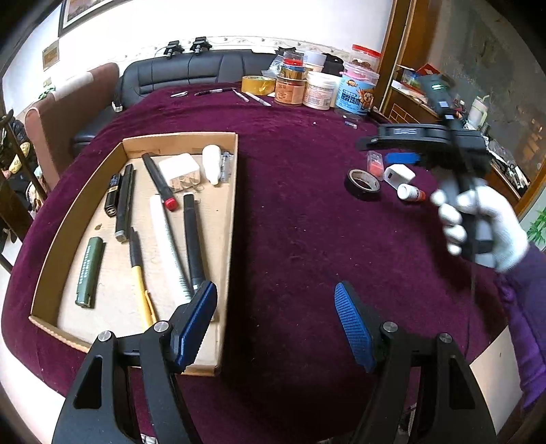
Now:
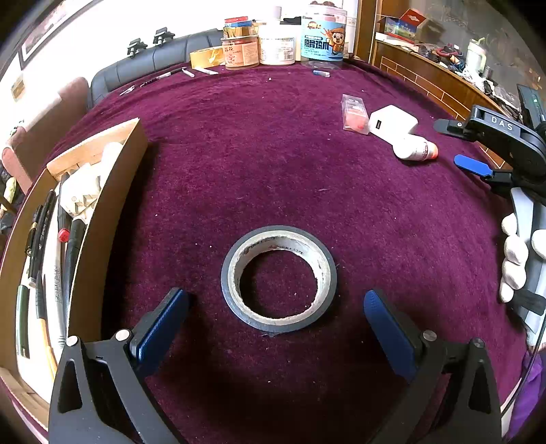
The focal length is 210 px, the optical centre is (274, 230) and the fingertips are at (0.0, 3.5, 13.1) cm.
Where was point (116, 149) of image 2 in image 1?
[216, 151]
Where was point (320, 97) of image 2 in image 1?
[352, 148]
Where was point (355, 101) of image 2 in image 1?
[377, 156]
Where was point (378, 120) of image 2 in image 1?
[390, 173]
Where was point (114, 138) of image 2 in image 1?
[215, 142]
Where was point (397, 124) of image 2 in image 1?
[401, 176]
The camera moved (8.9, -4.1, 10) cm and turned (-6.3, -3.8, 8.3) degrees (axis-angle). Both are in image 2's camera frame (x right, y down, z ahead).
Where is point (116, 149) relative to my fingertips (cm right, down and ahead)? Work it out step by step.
Same point in image 1: (216, 151)
Lens distortion: too large to triangulate
Depth by eye ≈ 16.3 cm
Right of the camera ≈ -16.7 cm
Down from the camera ≈ -8.6 cm
Offset = (right, down, depth) − fingertips = (-16.7, -8.6, 16.3) − (0.0, 3.5, 13.1) = (-16.7, -12.1, 3.2) cm
Between the fingers? no
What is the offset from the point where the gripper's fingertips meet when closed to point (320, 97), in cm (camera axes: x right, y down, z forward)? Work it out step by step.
Same point in image 1: (352, 148)
Lens distortion: too large to triangulate
Depth by eye ≈ 25.7 cm
Right of the camera ≈ 6.8 cm
Down from the camera ≈ -19.4 cm
Offset = (right, down, depth) − fingertips = (6.8, -19.4, 25.7) − (0.0, 3.5, 13.1) = (6.8, -22.9, 12.6) cm
Between the fingers? no
